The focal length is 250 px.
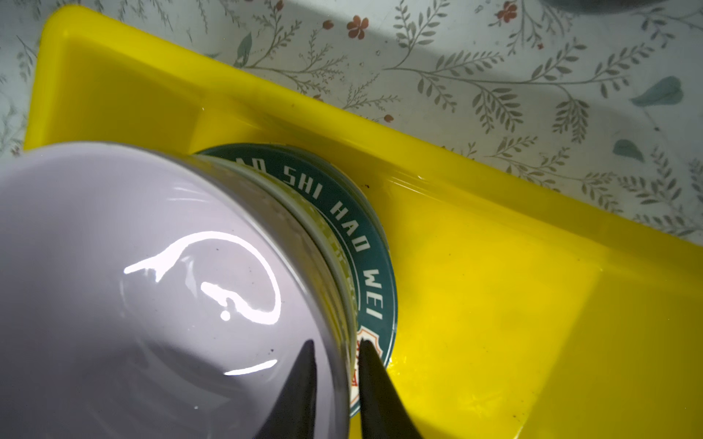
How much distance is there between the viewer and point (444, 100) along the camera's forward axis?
0.188 meters

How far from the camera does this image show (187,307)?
124 millimetres

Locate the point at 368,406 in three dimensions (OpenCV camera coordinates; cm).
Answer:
(0.8, 4.9, 6.7)

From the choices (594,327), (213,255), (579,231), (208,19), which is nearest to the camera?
(579,231)

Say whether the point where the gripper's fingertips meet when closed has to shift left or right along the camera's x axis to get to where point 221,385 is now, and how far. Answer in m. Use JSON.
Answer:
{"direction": "left", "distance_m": 0.059}

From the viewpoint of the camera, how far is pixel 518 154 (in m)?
0.185

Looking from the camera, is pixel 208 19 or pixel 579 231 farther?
pixel 208 19

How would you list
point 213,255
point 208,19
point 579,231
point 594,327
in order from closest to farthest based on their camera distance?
point 579,231, point 213,255, point 594,327, point 208,19

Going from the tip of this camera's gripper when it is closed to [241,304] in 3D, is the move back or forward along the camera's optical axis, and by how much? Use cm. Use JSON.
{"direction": "forward", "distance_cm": 3.1}

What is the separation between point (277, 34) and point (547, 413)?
1.125 feet

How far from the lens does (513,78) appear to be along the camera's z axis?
181 millimetres

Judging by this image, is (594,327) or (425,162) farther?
(594,327)

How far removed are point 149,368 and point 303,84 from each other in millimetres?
198

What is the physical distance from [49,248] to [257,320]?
0.085 metres

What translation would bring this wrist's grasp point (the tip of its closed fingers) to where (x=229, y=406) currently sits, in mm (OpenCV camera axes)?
(-54, 42, 31)

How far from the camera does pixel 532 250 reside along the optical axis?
7.28 inches

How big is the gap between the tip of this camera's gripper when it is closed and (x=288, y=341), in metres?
0.040

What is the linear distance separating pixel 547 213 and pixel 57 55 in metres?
0.227

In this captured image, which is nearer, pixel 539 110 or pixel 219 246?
pixel 219 246

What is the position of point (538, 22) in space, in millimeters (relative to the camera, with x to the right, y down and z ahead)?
(143, -128, 175)

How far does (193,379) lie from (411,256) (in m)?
0.157

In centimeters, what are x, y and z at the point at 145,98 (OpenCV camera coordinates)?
(-12.3, -6.9, 15.7)

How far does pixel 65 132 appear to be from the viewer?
12.6cm

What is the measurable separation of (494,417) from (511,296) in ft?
0.314

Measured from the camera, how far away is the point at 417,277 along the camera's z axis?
7.76 inches

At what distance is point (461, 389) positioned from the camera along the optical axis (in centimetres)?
20.1

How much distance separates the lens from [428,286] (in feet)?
0.645
